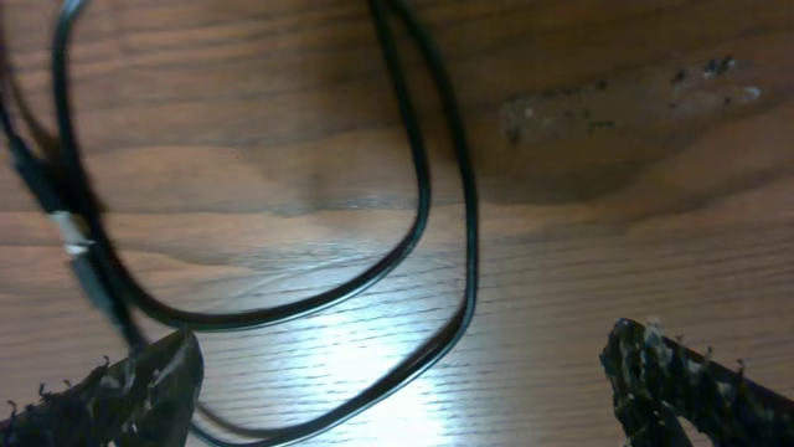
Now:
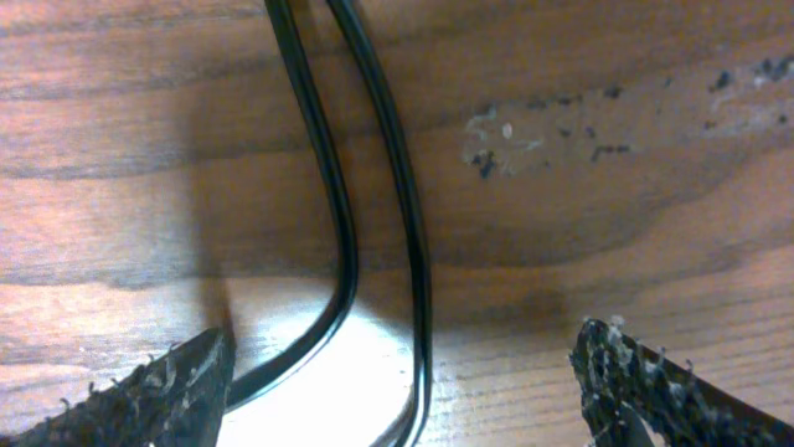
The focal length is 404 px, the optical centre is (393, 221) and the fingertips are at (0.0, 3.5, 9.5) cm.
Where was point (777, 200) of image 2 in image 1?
[728, 159]
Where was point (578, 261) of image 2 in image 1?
[581, 202]
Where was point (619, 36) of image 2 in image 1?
[603, 48]
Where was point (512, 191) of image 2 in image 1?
[533, 153]
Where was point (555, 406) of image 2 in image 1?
[568, 312]
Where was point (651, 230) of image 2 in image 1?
[634, 181]
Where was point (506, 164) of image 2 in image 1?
[528, 135]
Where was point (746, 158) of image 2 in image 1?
[702, 129]
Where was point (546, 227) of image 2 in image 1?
[557, 178]
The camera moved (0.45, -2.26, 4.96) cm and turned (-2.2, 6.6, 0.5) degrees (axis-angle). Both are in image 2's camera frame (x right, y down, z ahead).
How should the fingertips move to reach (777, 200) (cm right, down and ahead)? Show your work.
Match in image 1: (728, 159)
Lens distortion: small
With the camera's turn undone = (728, 159) rotated by (2.2, -6.6, -0.5) degrees = (657, 146)
Shift in x = 657 - 777 = -120 px
Pixels from centre = 657 - 393 = 264 px
Depth = (focal length * move right - pixels from centre * move ahead) / shift = (404 * 0.45 - 264 * 4.96) / (-120) = (181.8 - 1309.44) / (-120) = -1127.64 / (-120) = 9.4 cm
Right of the camera = (x - centre x) * depth / focal length = (777 - 393) * 9.4 / 404 = 8.9 cm
Down from the camera = (y - centre y) * depth / focal length = (200 - 221) * 9.4 / 404 = -0.5 cm
From the fingertips = (right, down, depth) - fingertips = (8.9, -0.5, 9.4) - (0.0, 3.5, 9.5) = (8.9, -4.0, -0.1) cm
Between the fingers? no
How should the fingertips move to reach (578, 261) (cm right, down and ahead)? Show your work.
Match in image 1: (581, 202)
Lens distortion: small
With the camera's turn undone = (581, 202) rotated by (2.2, -6.6, -0.5) degrees = (527, 186)
Shift in y = 186 - 261 = -75 px
Pixels from centre = 186 - 221 = -35 px
Depth = (focal length * move down - pixels from centre * move ahead) / shift = (404 * (-2.26) - (-35) * 4.96) / (-75) = (-913.04 - (-173.6)) / (-75) = -739.44 / (-75) = 9.9 cm
Right of the camera = (x - centre x) * depth / focal length = (578 - 393) * 9.9 / 404 = 4.5 cm
Down from the camera = (y - centre y) * depth / focal length = (261 - 221) * 9.9 / 404 = 1.0 cm
From the fingertips = (right, down, depth) - fingertips = (4.5, 1.0, 9.9) - (0.0, 3.5, 9.5) = (4.5, -2.5, 0.4) cm
Between the fingers? no
